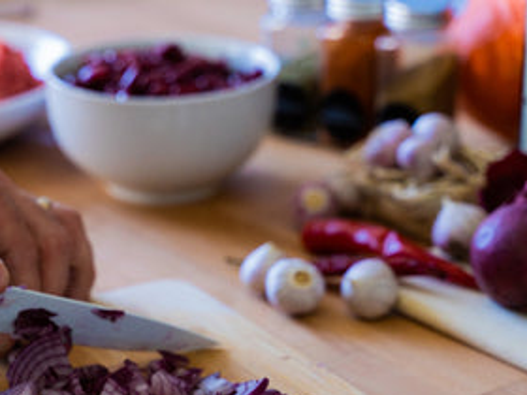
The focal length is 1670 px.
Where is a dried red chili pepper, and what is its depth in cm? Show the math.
Location: (375, 245)
Opposite edges: (303, 232), (475, 279)
Size in the image = sqrt((475 - 303)^2 + (279 - 232)^2) = 178 px
Real size: about 10.3 cm
Distance = focal length * real size / size in the image = 1670 * 10.3 / 178 = 96.6 cm
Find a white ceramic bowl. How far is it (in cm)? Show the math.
Location: (164, 125)
Opposite edges: (57, 140), (273, 108)
Size in the image = sqrt((273 - 57)^2 + (140 - 108)^2) = 218 px
Real size: about 13.7 cm
Distance = focal length * real size / size in the image = 1670 * 13.7 / 218 = 104.9 cm
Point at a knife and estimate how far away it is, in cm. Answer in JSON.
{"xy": [19, 300], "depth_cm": 81.4}
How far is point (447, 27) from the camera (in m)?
1.136
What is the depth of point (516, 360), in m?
0.856
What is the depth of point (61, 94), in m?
1.057
